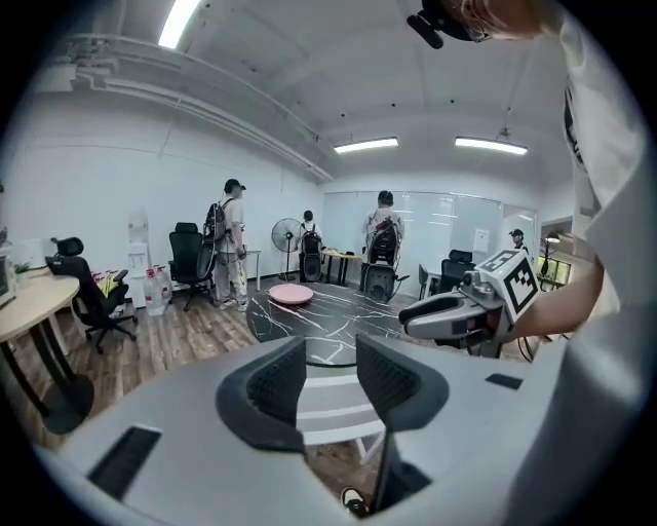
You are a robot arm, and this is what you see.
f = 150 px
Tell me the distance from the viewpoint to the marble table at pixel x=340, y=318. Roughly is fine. The camera is 2 ft from the marble table at pixel x=340, y=318.
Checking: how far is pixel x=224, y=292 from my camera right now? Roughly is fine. It's roughly 6 ft from the lens.
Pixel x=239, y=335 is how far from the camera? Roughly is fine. The depth is 5 ft.
